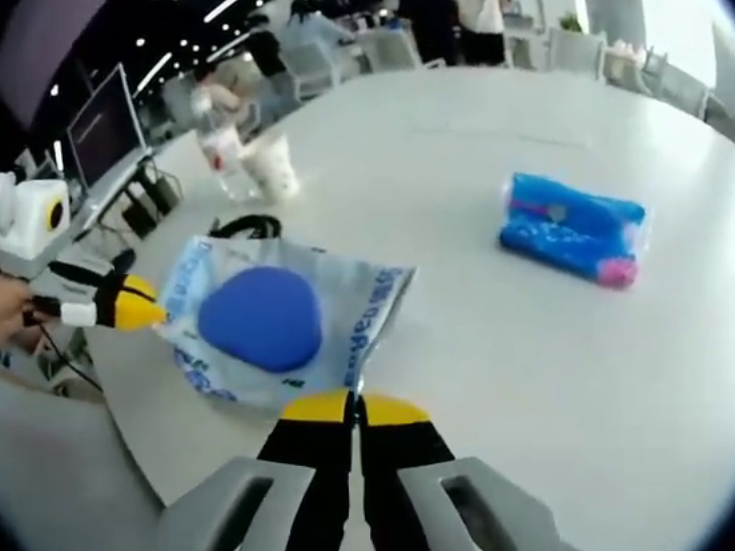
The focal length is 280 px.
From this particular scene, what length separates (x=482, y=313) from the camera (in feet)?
0.611

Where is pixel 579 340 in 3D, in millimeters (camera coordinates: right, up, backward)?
(145, -45, -149)

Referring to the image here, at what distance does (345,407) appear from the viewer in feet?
0.297

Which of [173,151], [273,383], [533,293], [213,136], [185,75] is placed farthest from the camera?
[185,75]

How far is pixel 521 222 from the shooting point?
21.0cm

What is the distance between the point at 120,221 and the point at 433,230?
1841mm

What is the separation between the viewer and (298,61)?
183.9 cm

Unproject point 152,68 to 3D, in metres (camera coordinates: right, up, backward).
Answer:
(-3.560, 3.475, -2.688)

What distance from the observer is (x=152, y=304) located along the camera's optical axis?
0.182 metres

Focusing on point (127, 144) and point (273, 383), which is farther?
point (127, 144)

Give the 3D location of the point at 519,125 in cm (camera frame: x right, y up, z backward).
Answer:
(24.5, 23.5, -35.6)

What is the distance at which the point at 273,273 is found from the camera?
20.6 centimetres

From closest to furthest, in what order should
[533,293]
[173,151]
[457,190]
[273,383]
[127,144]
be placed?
[273,383], [533,293], [457,190], [127,144], [173,151]

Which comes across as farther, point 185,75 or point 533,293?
point 185,75

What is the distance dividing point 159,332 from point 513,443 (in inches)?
10.45

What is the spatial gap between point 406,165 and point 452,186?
80mm

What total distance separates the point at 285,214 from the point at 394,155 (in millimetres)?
171

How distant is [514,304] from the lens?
0.601 feet

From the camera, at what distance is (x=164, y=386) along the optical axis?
0.679 feet

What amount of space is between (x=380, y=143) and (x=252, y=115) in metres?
2.422

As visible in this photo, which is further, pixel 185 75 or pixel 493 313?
pixel 185 75

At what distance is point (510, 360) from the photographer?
0.159 meters

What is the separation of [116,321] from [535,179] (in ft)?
1.186
